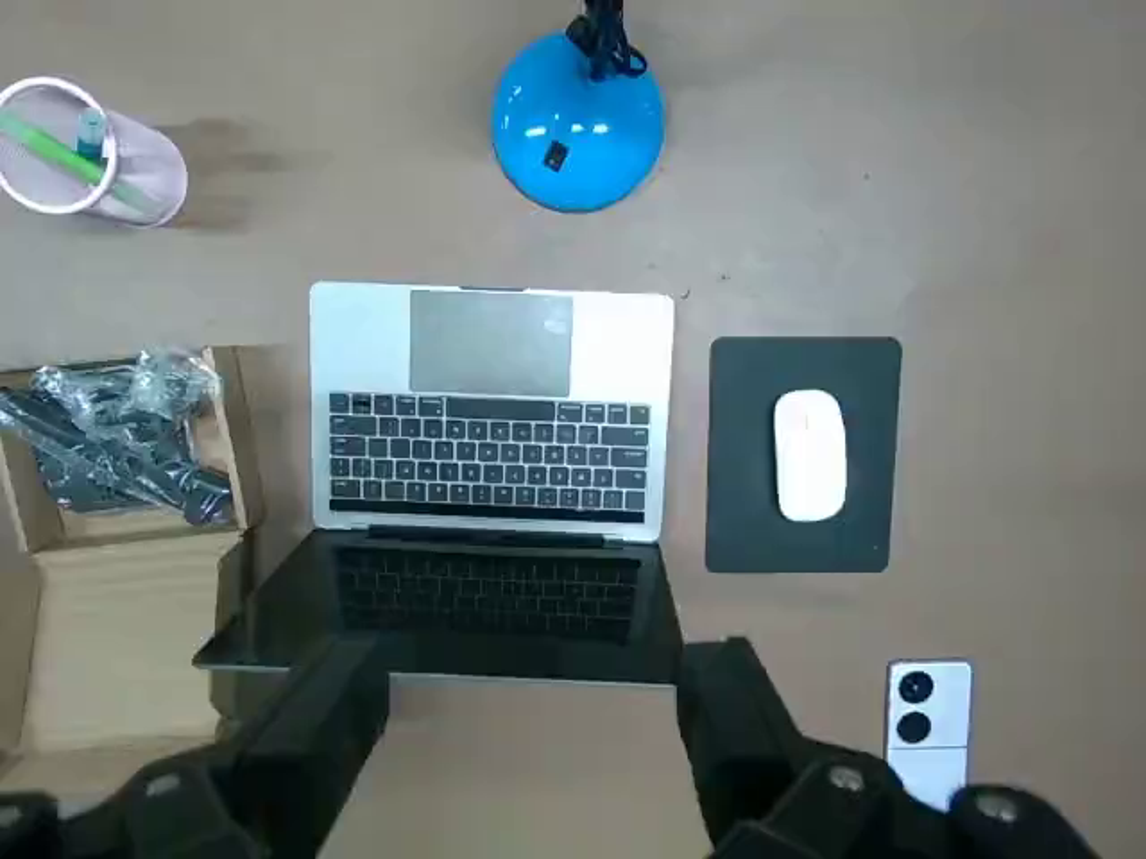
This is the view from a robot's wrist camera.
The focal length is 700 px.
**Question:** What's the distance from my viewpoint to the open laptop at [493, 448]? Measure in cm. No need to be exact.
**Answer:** 60 cm, roughly.

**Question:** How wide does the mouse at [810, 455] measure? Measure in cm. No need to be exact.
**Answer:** About 6 cm, judging by the image.

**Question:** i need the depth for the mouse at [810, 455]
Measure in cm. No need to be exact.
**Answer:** That's 58 cm.

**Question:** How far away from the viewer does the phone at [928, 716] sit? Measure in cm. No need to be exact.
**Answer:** About 63 cm.

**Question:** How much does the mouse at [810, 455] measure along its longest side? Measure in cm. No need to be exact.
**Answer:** It measures roughly 11 cm.

